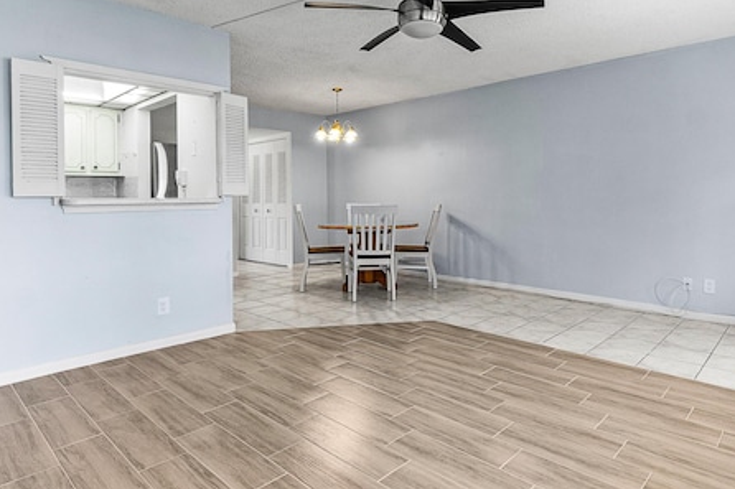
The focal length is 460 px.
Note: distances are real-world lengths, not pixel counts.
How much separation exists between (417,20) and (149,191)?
4.33 metres

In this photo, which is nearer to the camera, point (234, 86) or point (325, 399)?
point (325, 399)

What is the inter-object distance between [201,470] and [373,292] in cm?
367

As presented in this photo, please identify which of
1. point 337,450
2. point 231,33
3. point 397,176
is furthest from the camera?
point 397,176

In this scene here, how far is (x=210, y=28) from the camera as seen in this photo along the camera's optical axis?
144 inches

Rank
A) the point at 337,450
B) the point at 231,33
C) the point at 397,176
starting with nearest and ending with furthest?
the point at 337,450
the point at 231,33
the point at 397,176

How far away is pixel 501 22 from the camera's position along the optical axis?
11.5ft

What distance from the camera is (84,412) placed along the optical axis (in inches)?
97.7

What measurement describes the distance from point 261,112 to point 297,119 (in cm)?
63

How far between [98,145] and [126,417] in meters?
4.11

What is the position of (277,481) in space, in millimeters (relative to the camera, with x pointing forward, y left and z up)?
(1838, 340, -904)

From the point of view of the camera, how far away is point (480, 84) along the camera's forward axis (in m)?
5.58

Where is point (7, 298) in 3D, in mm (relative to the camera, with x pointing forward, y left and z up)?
(2893, 2155, -317)

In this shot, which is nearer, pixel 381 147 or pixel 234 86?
pixel 234 86

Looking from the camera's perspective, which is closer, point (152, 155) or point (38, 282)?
point (38, 282)

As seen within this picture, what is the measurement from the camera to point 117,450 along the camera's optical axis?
2097 mm

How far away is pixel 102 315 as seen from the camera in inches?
129

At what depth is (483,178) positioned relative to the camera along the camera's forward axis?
5720 millimetres

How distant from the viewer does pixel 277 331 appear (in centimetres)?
388

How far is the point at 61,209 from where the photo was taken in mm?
3055

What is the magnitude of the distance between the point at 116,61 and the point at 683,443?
13.1 feet

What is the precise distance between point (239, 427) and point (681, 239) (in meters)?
4.09

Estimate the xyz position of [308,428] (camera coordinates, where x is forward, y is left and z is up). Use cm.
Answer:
(225, 27, -87)
